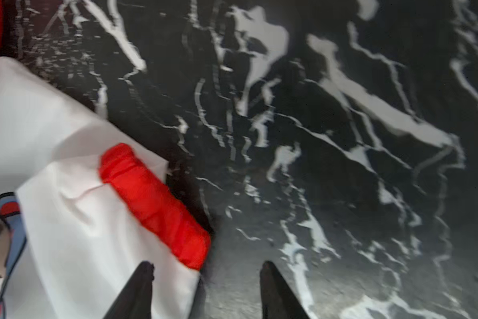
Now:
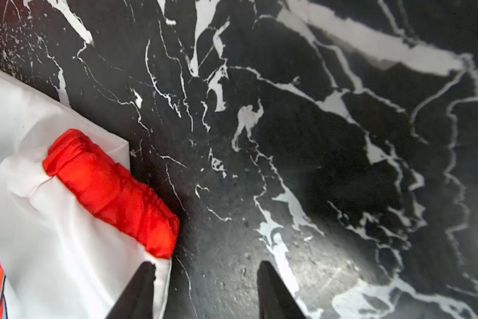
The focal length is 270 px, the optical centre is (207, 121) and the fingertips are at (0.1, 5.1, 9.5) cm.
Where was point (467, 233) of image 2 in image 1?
[449, 262]
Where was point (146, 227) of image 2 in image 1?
[181, 239]
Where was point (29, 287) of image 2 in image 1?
[57, 285]
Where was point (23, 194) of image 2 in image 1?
[72, 196]
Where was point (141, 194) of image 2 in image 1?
[179, 209]
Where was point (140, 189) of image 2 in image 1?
[177, 205]
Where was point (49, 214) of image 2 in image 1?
[95, 217]
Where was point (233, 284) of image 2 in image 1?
[252, 297]
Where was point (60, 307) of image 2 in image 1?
[91, 307]
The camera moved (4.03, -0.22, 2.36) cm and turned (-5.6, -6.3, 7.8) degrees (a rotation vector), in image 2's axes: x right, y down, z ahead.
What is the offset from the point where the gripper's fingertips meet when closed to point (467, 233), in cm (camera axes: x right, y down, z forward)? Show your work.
Same point in image 1: (449, 262)
Lens distortion: small
Without the rotation = (449, 262) rotated by (5.6, 6.3, -7.8) degrees = (514, 206)
Shift in x = 514 - 467 = 47 px
Pixels from centre = 514 - 207 = 307 px
Depth = (focal length * move right - pixels from centre * move ahead) / shift = (270 * 4.03 - 307 * 2.36) / 47 = (1088.1 - 724.52) / 47 = 363.58 / 47 = 7.7 cm
Right of the camera ~ 7.4 cm
Down from the camera ~ 3.0 cm
From the fingertips = (right, down, depth) - fingertips = (7.4, 3.0, 7.7) - (0.1, 5.1, 9.5) = (7.3, -2.1, -1.8) cm
If I closed now, would that point be between the fingertips? no
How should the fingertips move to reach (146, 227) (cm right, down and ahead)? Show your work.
Same point in image 1: (181, 239)
Lens distortion: small
Without the rotation = (181, 239) rotated by (5.6, 6.3, -7.8) degrees = (225, 209)
Shift in x = 225 - 146 = 79 px
Pixels from centre = 225 - 207 = 18 px
Depth = (focal length * move right - pixels from centre * move ahead) / shift = (270 * 4.03 - 18 * 2.36) / 79 = (1088.1 - 42.48) / 79 = 1045.62 / 79 = 13.2 cm
Right of the camera ~ -3.0 cm
Down from the camera ~ 4.9 cm
From the fingertips = (right, down, depth) - fingertips = (-3.0, 4.9, 13.2) - (0.1, 5.1, 9.5) = (-3.1, -0.2, 3.7) cm
If I closed now, would that point be between the fingertips? no
